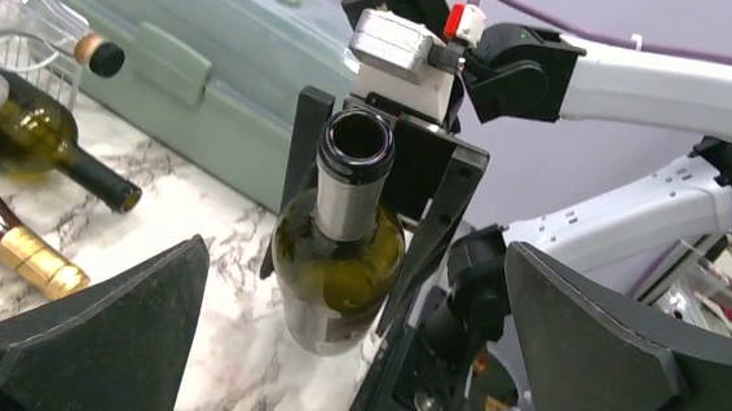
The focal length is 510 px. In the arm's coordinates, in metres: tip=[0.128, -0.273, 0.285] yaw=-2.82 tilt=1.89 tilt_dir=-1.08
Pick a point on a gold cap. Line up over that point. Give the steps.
Gold cap: pixel (21, 248)
Where the gripper would land: below the picture
Error right in the picture ≈ -0.169 m
Error up in the picture ≈ 0.182 m
Picture right, in the arm's axes = (cos(yaw), sin(yaw)) = (cos(-2.82), sin(-2.82)) = (-0.949, -0.316)
Picture up, in the arm's axes = (-sin(yaw), cos(yaw)) = (0.316, -0.949)
Move = error right × picture right + error up × picture up = -0.169 × (-0.949, -0.316) + 0.182 × (0.316, -0.949) = (0.218, -0.119) m
Goal = tip + move = (0.128, -0.273) + (0.218, -0.119) = (0.346, -0.392) m
Distance to move = √(0.218² + (-0.119)²) = 0.248 m
Lined up before moving (within 0.02 m)? 0.248 ≥ 0.02, so no
